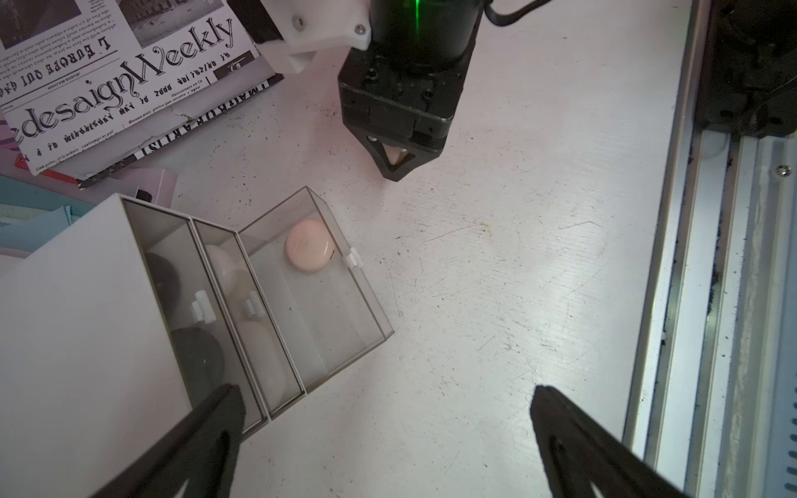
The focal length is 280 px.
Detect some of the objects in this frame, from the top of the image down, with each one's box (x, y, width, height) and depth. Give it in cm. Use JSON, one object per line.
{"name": "white round object", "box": [285, 219, 50, 53], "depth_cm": 29.0}
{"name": "gray round object", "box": [171, 327, 54, 79], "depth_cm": 15.8}

